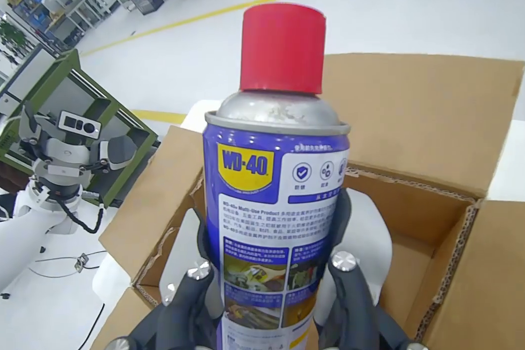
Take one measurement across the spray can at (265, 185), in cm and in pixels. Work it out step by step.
Actual size ≈ 5.5 cm
Opposite edges: (204, 185), (342, 185)
Size in pixels = 342 - 204 = 138 px
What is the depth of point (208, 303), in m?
0.085
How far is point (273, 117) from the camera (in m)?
0.080
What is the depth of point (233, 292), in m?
0.103
